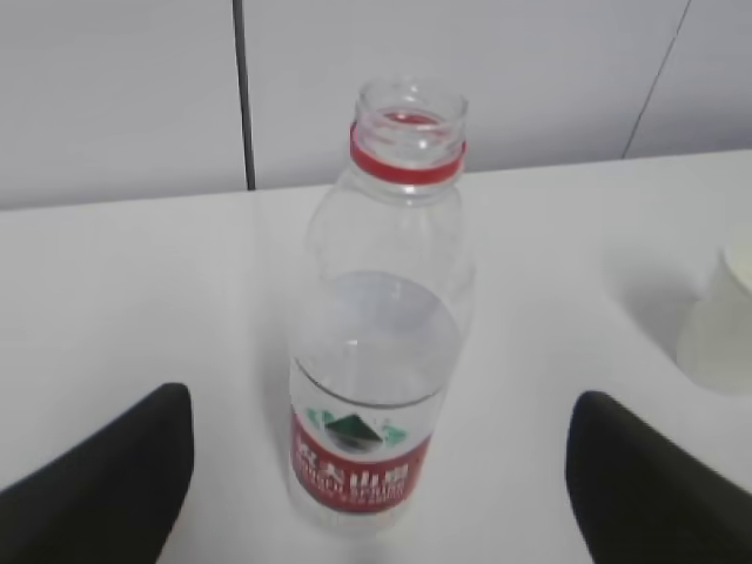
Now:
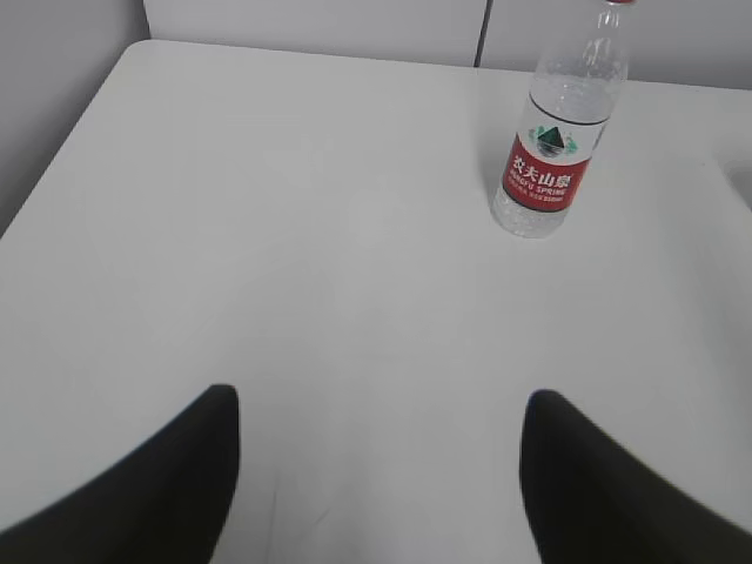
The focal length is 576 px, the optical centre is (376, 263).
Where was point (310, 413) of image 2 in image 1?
out of view
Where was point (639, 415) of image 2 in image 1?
out of view
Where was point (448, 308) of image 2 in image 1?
out of view
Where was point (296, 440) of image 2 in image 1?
out of view
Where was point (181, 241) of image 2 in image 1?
out of view
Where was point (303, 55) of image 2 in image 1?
out of view
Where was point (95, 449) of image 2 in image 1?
out of view
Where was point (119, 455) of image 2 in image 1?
out of view
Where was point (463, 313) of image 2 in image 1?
out of view
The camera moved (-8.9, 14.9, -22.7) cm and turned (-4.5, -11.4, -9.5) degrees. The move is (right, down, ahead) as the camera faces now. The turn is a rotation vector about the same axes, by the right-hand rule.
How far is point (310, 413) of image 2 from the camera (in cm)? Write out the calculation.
In image 1: out of view, so can't triangulate
Estimated depth ≈ 35.9 cm
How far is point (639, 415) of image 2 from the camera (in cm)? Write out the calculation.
In image 1: out of view, so can't triangulate
Estimated depth ≈ 37.5 cm
